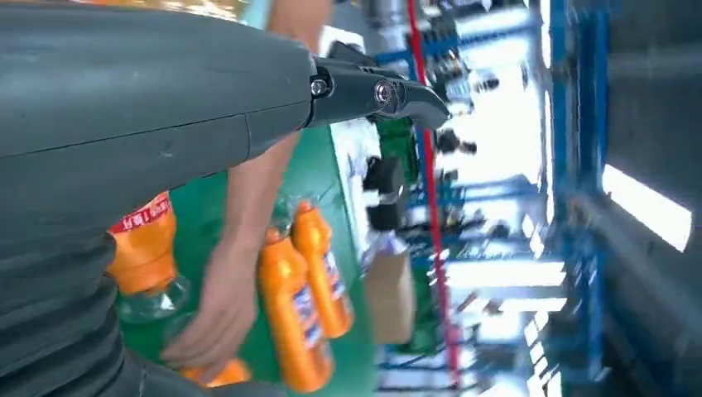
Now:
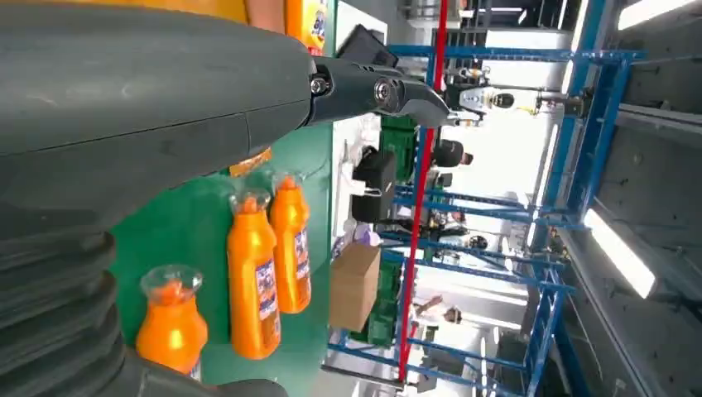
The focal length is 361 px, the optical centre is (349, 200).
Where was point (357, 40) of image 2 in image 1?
[338, 55]
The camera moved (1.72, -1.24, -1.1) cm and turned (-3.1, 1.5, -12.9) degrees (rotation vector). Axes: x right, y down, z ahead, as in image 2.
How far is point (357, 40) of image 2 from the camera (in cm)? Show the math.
Same point in image 1: (338, 55)
Lens distortion: small
With the camera's turn undone = (338, 55) rotated by (3.1, -1.5, 12.9) degrees = (364, 32)
Parallax in y = 32 - 40 = -8 px, too small to triangulate
Depth by eye ~ 85.8 cm
